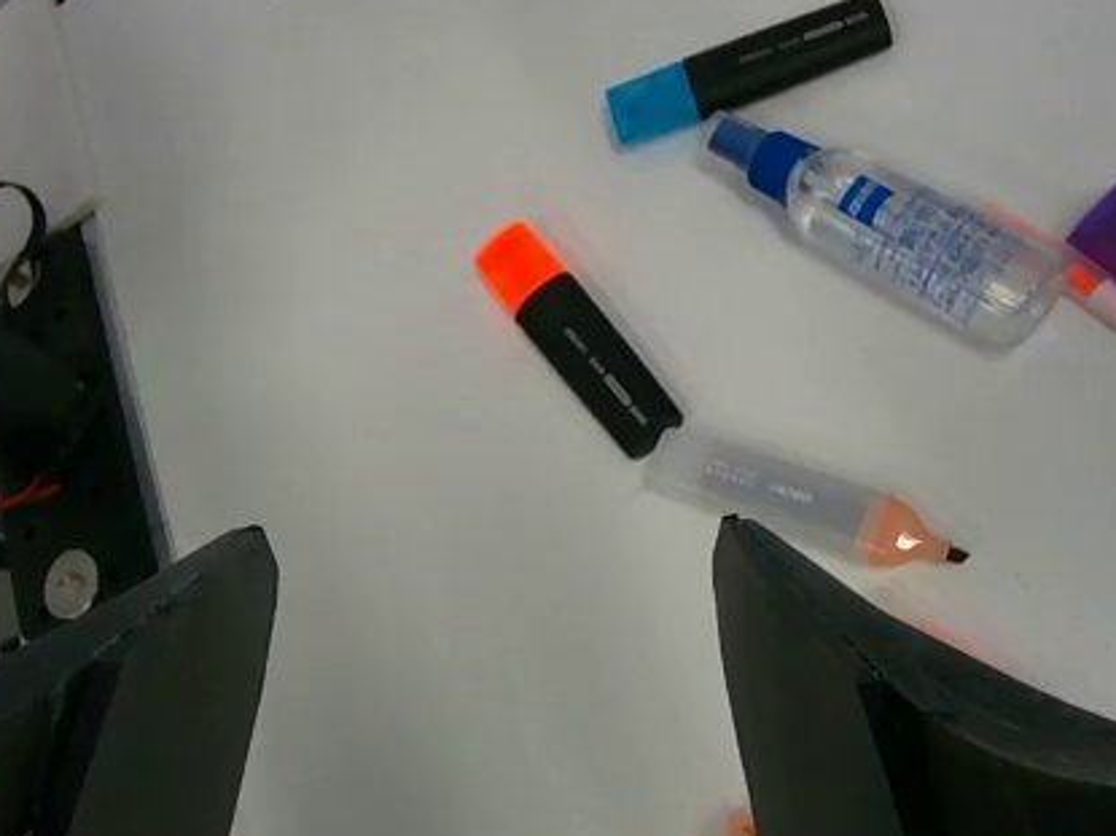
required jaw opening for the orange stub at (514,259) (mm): 25
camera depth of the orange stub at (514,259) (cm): 40.3
